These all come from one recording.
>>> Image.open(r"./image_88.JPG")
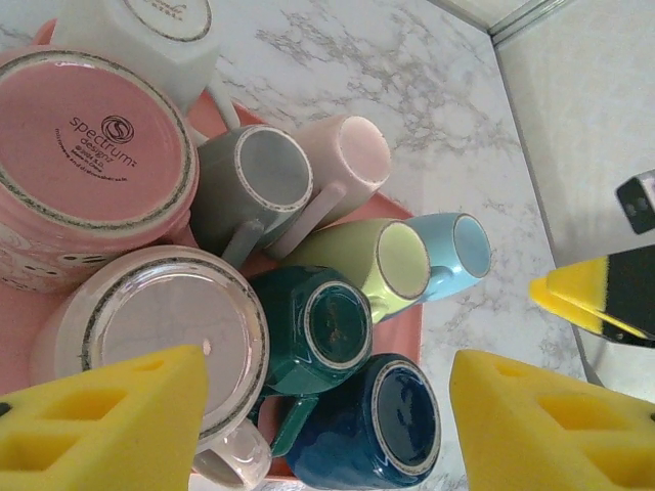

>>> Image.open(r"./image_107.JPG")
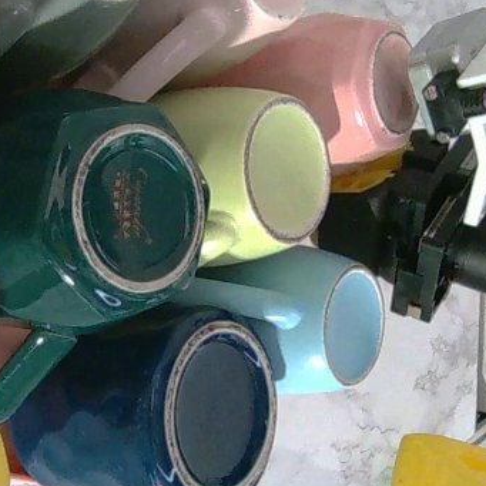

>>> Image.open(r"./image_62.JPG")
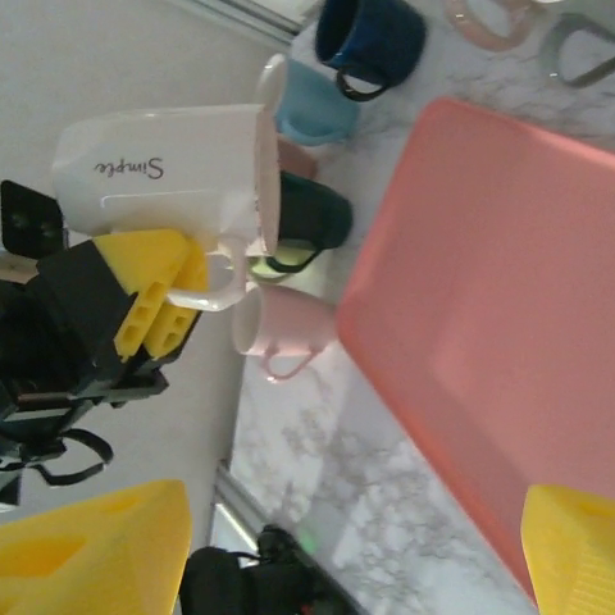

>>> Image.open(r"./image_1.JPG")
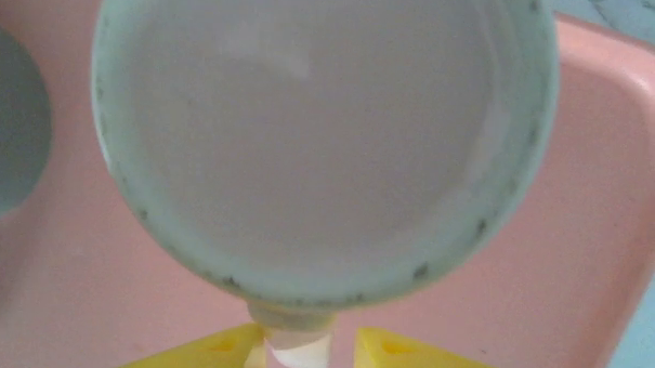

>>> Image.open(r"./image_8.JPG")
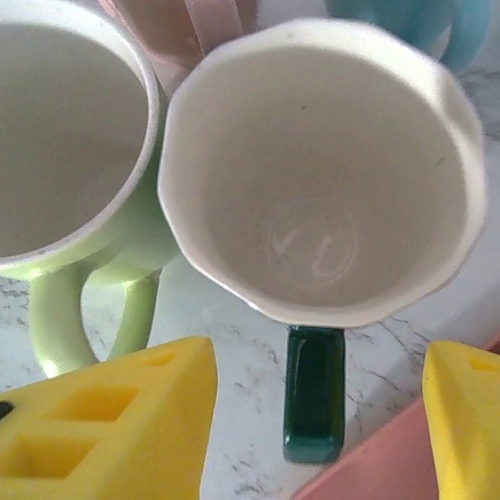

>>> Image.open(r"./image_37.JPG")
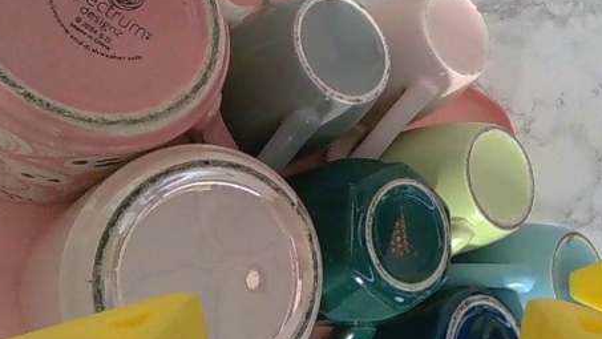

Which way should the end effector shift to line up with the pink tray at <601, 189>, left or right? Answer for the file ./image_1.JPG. Right.
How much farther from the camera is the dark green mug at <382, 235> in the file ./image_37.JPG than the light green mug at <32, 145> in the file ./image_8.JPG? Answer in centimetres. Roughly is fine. 4 centimeters.
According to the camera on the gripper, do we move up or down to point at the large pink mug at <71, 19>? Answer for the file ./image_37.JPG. Up.
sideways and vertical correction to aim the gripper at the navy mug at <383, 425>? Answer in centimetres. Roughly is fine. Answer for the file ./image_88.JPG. Right: 3 centimeters, down: 14 centimeters.
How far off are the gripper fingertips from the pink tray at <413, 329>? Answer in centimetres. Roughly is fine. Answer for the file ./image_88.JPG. About 34 centimeters.
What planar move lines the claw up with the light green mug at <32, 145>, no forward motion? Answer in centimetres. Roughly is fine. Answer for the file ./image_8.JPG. Left: 11 centimeters, up: 1 centimeter.
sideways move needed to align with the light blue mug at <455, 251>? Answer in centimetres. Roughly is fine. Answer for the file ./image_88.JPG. Right: 10 centimeters.
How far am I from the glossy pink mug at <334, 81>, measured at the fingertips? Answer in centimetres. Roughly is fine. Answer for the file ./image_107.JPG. About 20 centimeters.
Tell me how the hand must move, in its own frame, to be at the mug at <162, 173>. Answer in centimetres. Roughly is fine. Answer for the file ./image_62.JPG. Left: 10 centimeters, up: 3 centimeters, forward: 18 centimeters.
